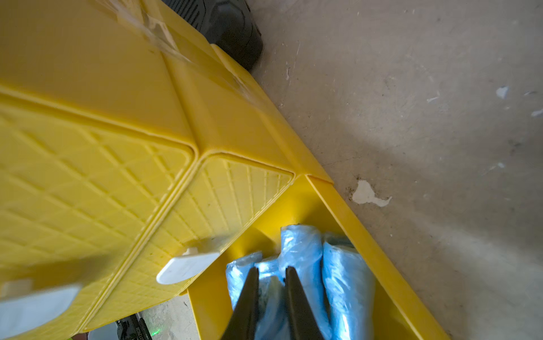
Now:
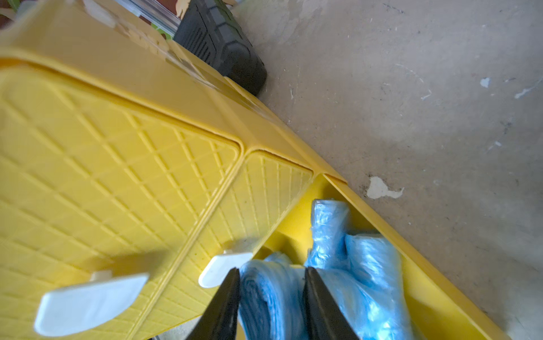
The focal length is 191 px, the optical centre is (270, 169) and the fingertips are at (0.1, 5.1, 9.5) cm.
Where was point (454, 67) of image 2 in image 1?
[470, 68]
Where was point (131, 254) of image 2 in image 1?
[58, 262]
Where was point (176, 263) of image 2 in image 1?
[126, 264]
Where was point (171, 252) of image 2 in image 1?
[116, 256]
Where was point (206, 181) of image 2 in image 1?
[149, 187]
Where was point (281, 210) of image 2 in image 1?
[255, 210]
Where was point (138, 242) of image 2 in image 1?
[62, 251]
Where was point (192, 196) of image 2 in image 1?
[130, 203]
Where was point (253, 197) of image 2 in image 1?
[218, 200]
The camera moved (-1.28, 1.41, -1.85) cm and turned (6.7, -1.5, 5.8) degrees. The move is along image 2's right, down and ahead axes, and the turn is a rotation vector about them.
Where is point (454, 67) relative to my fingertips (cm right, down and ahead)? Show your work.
In image 1: (470, 68)
Lens distortion: small
Corrected for the turn = (470, 68) rotated by (-6.7, 1.5, -5.8) degrees = (459, 74)
Parallax in y = 74 - 67 = 7 px, too small to triangulate
Depth by eye: about 16.6 cm
Right of the camera: about 16.1 cm
Down from the camera: about -8.3 cm
Offset = (right, down, depth) - fingertips = (16.1, -8.3, 16.6) - (0.1, 5.1, 9.5) = (16.0, -13.4, 7.1) cm
Would the fingertips close on that exact spot? no
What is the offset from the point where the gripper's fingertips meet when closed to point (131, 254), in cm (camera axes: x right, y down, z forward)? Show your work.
In image 1: (58, 262)
Lens distortion: small
Corrected for the turn = (58, 262) rotated by (-6.7, 1.5, -5.8) degrees = (66, 311)
Parallax in x = 66 - 131 = -65 px
Pixels from centre = 66 - 270 = -204 px
Depth = (focal length * move right - pixels from centre * move ahead) / parallax = (191 * (-1.28) - (-204) * (-1.85)) / (-65) = (-244.48 - 377.4) / (-65) = -621.88 / (-65) = 9.6 cm
Right of the camera: about -7.0 cm
Down from the camera: about 4.0 cm
Offset = (right, down, depth) - fingertips = (-7.0, 4.0, 9.6) - (0.1, 5.1, 9.5) = (-7.1, -1.1, 0.1) cm
Would the fingertips close on that exact spot? no
